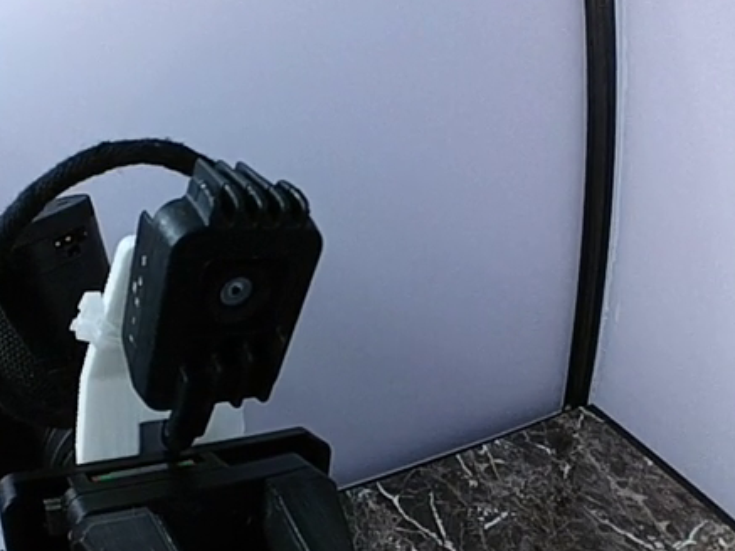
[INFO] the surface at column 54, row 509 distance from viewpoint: 12cm.
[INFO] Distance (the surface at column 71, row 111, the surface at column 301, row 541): 50cm.
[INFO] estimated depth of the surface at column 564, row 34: 68cm.
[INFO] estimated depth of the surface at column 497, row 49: 65cm.
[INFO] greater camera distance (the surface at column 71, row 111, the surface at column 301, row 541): The surface at column 71, row 111.
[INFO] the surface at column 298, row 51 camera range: 56cm.
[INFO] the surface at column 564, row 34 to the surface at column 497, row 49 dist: 12cm.
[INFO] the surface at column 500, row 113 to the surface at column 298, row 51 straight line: 26cm.
